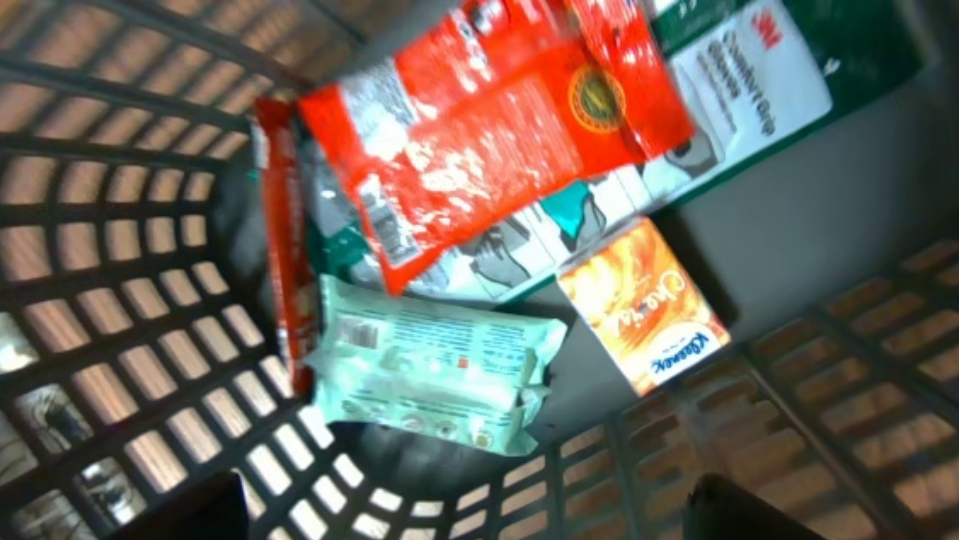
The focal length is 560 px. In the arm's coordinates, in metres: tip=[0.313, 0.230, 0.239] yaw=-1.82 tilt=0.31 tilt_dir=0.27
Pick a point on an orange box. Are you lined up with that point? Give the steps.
Orange box: at (636, 297)
Where the gripper would land: (520, 302)
Offset right in the image ~ 0.055 m
Offset up in the image ~ 0.010 m
Image right, in the arm's axes = (cos(yaw), sin(yaw)) = (cos(-1.82), sin(-1.82)) = (-0.247, -0.969)
Image up, in the arm's axes = (-sin(yaw), cos(yaw)) = (0.969, -0.247)
Move = offset right * image right + offset up * image up = 0.055 * (-0.247, -0.969) + 0.010 * (0.969, -0.247) = (-0.004, -0.056) m
Target = tip + move = (0.313, 0.230) + (-0.004, -0.056) = (0.309, 0.174) m
Length of the move = sqrt((-0.004)**2 + (-0.056)**2) = 0.056 m
Lined up (within 0.02 m)? 0.056 >= 0.02, so no
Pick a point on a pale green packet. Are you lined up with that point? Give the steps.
Pale green packet: at (428, 367)
Where the gripper would land: (520, 302)
Offset right in the image ~ -0.045 m
Offset up in the image ~ -0.032 m
Image right, in the arm's axes = (cos(yaw), sin(yaw)) = (cos(-1.82), sin(-1.82)) = (-0.247, -0.969)
Image up, in the arm's axes = (-sin(yaw), cos(yaw)) = (0.969, -0.247)
Move = offset right * image right + offset up * image up = -0.045 * (-0.247, -0.969) + (-0.032) * (0.969, -0.247) = (-0.020, 0.052) m
Target = tip + move = (0.313, 0.230) + (-0.020, 0.052) = (0.293, 0.282) m
Length of the move = sqrt((-0.020)**2 + 0.052**2) = 0.056 m
Lined up (within 0.02 m)? 0.056 >= 0.02, so no
